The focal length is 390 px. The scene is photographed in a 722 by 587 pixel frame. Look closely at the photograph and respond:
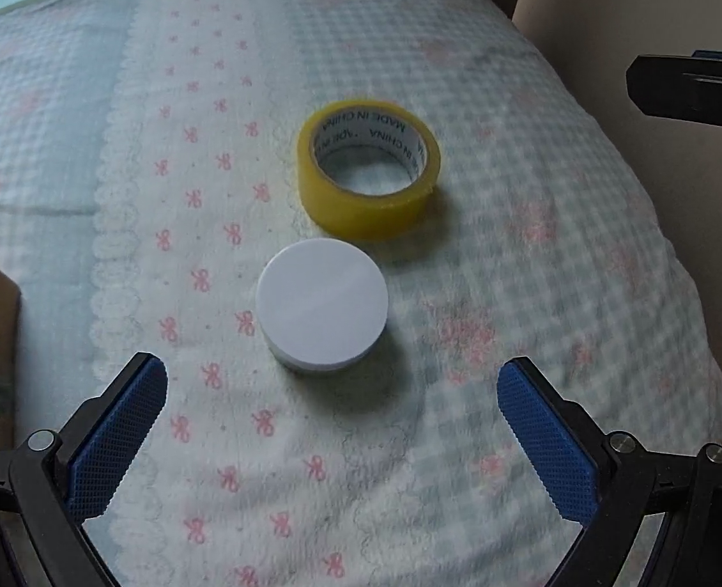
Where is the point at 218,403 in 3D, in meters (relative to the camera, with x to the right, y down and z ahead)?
(-0.078, 0.063, 0.204)

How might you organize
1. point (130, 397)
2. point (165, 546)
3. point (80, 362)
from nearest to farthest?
point (130, 397) → point (165, 546) → point (80, 362)

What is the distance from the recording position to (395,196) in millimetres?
224

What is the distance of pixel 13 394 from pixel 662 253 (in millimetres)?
531

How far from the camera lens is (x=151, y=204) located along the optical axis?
0.238 metres

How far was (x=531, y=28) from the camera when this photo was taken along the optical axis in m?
0.569

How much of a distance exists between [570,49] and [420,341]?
0.612 m

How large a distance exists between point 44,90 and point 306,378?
1.240 feet

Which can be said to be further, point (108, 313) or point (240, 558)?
point (108, 313)

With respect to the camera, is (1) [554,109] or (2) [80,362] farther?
(1) [554,109]

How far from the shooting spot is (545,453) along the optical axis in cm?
8.3

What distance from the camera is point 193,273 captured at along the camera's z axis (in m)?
0.228

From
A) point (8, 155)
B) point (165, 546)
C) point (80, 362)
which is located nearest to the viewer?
point (165, 546)

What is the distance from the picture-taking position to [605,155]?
0.339 meters

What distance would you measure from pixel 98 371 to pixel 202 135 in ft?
0.616

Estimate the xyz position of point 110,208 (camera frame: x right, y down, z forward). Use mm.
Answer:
(-176, -55, 231)

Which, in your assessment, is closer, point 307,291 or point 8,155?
point 307,291

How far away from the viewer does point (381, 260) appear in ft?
0.816

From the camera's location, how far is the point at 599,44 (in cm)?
44.8

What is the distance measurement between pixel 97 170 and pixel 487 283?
11.69 inches

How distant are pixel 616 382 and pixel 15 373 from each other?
16.21 inches

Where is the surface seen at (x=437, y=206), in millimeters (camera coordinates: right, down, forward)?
(55, -61, 270)

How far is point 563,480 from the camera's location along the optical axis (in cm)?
7.3
